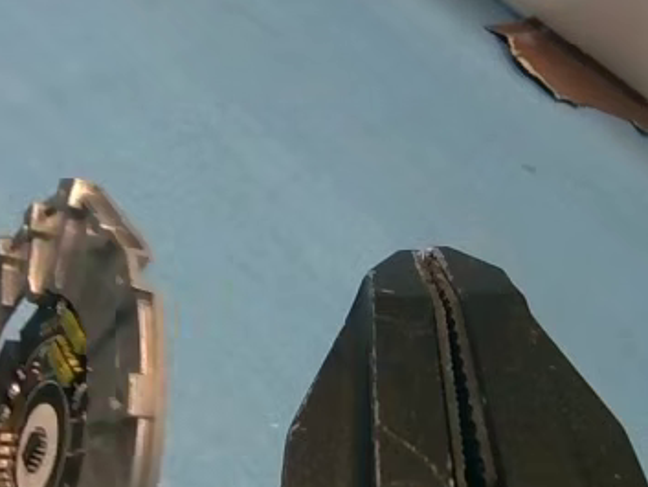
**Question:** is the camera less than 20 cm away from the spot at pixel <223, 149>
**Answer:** Nope.

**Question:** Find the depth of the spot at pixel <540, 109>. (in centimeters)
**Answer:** ~44.3 cm.

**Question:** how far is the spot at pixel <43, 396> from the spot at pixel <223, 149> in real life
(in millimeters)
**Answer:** ~196 mm.

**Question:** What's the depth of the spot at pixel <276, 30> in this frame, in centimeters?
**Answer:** ~39.6 cm.

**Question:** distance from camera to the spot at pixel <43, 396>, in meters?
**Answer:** ~0.140 m.

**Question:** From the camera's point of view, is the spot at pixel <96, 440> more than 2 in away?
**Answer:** Yep.

